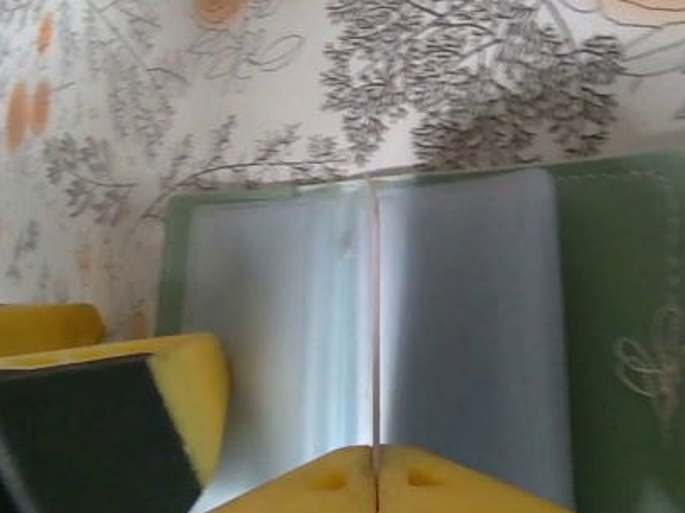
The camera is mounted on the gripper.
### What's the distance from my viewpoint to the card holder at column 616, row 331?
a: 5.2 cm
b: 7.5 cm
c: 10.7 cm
c

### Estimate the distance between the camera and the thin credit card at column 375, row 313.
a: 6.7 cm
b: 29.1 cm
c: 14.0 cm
c

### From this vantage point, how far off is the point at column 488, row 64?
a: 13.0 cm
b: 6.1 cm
a

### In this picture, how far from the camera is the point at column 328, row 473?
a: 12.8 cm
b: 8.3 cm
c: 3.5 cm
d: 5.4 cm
b

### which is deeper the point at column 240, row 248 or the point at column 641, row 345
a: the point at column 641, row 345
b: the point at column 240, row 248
b

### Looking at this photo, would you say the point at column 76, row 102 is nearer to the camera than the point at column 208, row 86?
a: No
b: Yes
a

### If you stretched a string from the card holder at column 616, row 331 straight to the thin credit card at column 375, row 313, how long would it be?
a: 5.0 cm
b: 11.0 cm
a

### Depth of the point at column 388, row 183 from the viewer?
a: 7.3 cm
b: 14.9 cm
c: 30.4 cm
b

